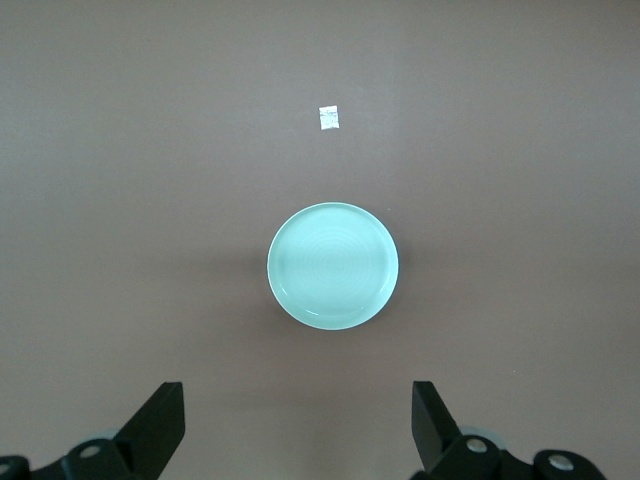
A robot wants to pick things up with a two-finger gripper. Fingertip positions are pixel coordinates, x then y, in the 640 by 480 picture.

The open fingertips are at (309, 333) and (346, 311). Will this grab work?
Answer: No

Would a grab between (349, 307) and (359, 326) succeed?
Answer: Yes

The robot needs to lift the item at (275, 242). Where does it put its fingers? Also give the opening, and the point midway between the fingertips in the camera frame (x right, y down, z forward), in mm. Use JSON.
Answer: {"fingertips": [[355, 292], [373, 329]], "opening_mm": 63, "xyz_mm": [60, 98, 569]}

